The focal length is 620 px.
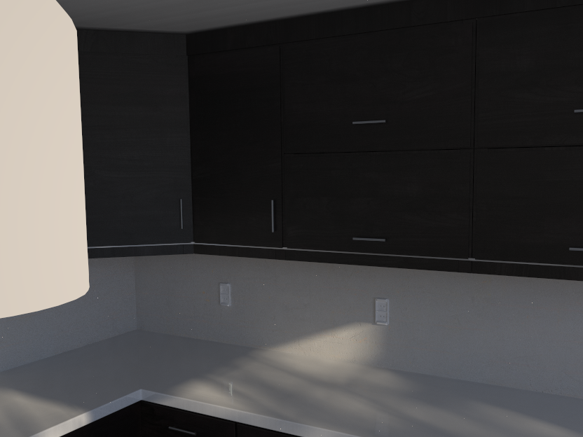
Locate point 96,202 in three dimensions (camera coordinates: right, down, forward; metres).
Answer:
(-0.79, -0.06, 2.52)

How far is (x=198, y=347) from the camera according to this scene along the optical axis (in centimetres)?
294

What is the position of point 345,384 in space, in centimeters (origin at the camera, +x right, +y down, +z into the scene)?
(21, 64, 239)

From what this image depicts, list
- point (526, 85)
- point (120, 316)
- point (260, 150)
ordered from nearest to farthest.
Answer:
point (526, 85) → point (260, 150) → point (120, 316)

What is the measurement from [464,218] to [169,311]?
171cm

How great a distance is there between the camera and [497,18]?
6.40 ft

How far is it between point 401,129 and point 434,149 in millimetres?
135

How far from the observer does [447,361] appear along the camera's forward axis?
8.02 ft

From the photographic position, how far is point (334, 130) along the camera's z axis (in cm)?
226

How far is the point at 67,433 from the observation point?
6.87 feet

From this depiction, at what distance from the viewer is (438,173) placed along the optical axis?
2.07 metres

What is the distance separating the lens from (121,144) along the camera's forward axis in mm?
2533

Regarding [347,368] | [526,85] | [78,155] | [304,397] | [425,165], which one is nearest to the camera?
[78,155]

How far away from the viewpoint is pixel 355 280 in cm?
262

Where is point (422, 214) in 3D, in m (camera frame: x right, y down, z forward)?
(0.45, -0.01, 2.11)

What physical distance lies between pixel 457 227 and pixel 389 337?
2.32ft

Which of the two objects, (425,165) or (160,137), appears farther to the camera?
(160,137)

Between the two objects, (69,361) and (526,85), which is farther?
(69,361)

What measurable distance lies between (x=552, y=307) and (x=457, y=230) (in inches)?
20.4

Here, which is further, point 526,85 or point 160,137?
point 160,137

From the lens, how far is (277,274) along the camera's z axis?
282 centimetres

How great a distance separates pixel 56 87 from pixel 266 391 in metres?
2.21

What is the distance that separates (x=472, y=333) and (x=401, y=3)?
1.25m
